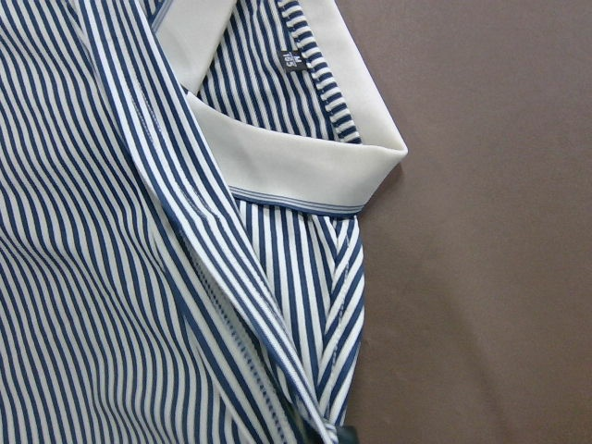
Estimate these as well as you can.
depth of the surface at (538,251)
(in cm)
About 21.8 cm

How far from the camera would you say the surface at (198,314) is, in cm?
About 20.9 cm

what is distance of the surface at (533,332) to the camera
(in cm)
About 21.4 cm

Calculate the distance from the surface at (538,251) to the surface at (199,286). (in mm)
About 172 mm

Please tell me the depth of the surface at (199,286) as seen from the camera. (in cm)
About 21.1 cm

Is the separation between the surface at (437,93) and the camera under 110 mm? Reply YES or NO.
NO

